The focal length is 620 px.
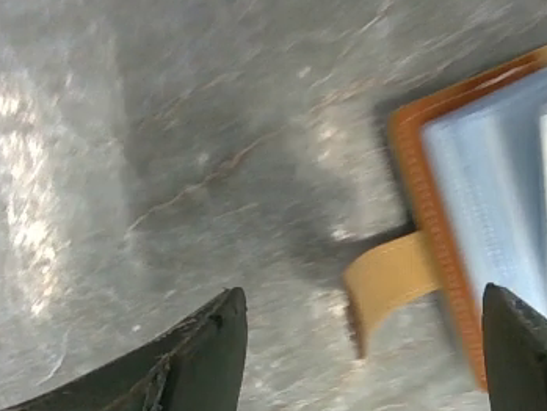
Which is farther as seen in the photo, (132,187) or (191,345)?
(132,187)

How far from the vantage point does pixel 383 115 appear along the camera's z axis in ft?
0.627

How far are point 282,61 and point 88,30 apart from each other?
5.2 centimetres

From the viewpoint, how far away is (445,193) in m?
0.186

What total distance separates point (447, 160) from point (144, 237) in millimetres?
93

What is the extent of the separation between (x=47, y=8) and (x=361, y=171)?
0.319 ft

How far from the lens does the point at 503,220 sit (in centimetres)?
18.7

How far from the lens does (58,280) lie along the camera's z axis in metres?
0.186

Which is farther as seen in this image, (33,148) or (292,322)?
(292,322)

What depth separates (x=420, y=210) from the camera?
19.1cm

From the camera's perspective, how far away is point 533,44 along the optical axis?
19.4 cm

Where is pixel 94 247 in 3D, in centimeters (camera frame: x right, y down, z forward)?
(-5.0, 1.2, 18.6)

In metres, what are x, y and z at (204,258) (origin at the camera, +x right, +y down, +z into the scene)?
(-0.020, 0.016, 0.192)

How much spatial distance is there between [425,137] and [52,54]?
0.347ft

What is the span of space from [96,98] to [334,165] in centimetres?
7.0

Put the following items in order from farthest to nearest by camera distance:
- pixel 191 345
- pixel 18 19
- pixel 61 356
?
pixel 61 356
pixel 18 19
pixel 191 345

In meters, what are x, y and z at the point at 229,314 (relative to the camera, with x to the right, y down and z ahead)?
(-0.009, 0.023, 0.133)

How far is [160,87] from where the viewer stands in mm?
179

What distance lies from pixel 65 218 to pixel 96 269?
0.055ft

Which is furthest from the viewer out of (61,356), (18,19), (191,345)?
(61,356)

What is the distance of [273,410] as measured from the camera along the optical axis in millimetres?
207

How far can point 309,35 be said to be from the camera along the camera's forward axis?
18.2cm

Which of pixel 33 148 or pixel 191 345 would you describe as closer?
pixel 191 345
